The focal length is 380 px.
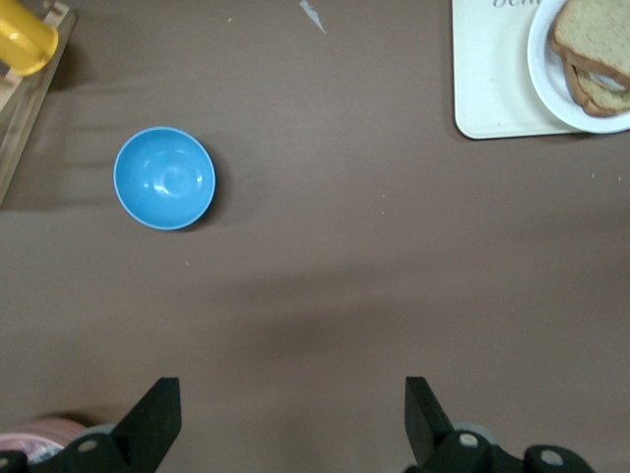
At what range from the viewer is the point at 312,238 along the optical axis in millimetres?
564

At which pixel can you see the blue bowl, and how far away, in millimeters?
(164, 177), 535 millimeters

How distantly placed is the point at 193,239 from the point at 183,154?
12.3 centimetres

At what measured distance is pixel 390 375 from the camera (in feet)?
1.951

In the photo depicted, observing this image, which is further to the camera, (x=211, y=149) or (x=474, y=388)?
(x=474, y=388)

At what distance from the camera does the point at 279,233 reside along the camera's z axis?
56.1 cm

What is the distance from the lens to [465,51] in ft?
1.729

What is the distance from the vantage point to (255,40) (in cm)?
52.4

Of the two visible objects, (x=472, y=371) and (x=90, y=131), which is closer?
(x=90, y=131)

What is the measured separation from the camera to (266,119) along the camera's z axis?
0.538m

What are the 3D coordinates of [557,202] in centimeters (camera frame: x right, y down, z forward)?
(35.4, -5.6, 56.0)

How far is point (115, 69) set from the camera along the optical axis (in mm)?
526

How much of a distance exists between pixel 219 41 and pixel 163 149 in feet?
0.547

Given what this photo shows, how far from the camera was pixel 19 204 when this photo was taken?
1.804 ft

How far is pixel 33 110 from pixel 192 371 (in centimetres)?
43.7

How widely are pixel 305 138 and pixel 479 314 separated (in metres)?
0.373

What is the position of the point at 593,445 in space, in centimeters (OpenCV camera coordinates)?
(44.6, 33.3, 61.4)
